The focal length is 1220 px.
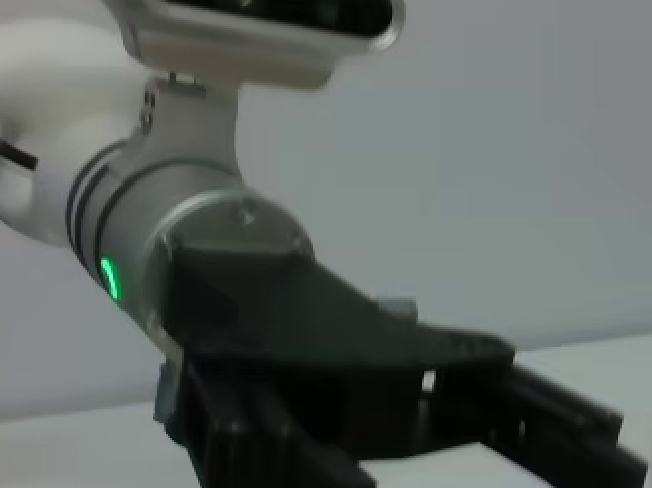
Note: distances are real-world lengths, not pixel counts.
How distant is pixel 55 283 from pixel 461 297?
278 mm

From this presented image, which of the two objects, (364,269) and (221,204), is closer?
(221,204)

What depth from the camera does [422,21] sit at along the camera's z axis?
810 millimetres

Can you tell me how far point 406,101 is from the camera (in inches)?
32.35

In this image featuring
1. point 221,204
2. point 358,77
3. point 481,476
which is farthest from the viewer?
point 358,77

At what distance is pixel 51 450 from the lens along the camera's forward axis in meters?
0.778

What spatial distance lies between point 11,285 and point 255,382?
0.529 meters

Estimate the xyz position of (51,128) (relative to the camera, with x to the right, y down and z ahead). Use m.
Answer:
(-0.100, -0.042, 0.461)

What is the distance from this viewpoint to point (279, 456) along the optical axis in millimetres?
287

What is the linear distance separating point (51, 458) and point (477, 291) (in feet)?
1.025

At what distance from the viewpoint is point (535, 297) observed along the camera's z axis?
878 mm

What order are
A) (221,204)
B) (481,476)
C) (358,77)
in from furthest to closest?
(358,77) > (481,476) > (221,204)

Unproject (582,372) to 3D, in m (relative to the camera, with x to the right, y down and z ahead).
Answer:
(0.176, 0.088, 0.828)

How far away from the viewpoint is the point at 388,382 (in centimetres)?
31.5

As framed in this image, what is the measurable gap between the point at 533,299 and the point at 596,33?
0.192 m

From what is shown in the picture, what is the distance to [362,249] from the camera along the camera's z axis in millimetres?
846

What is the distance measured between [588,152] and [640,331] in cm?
14.8

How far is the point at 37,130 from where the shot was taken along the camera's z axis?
463 millimetres

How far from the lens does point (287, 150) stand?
81.7cm

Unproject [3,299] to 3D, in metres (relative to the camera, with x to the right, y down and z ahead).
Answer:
(-0.208, 0.037, 0.809)

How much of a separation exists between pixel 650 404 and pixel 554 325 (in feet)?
0.441

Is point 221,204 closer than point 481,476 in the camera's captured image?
Yes
